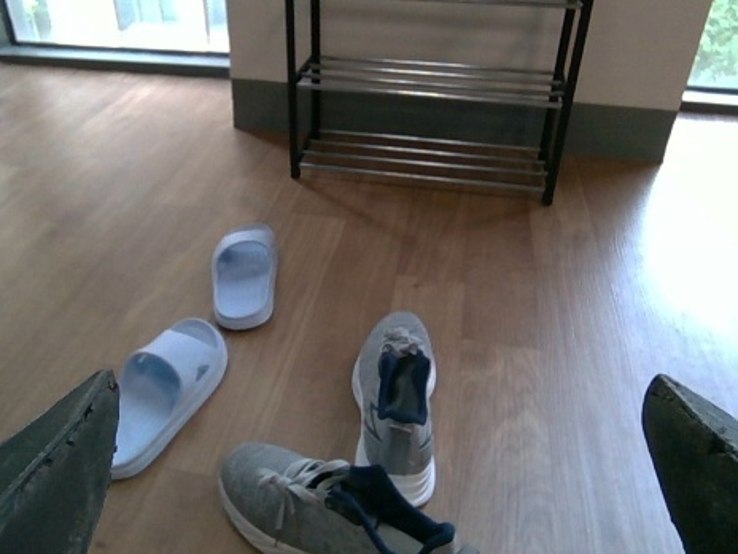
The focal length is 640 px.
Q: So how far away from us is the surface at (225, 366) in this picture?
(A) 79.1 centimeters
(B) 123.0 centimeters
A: A
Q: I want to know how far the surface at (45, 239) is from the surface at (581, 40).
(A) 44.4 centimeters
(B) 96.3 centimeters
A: B
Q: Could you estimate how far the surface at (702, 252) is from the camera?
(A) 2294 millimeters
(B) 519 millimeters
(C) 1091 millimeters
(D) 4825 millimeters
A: C
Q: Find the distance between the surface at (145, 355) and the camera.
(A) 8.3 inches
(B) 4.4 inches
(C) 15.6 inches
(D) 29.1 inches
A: D
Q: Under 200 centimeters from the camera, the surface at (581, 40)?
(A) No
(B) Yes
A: B
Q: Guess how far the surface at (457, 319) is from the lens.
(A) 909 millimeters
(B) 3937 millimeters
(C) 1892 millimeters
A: A
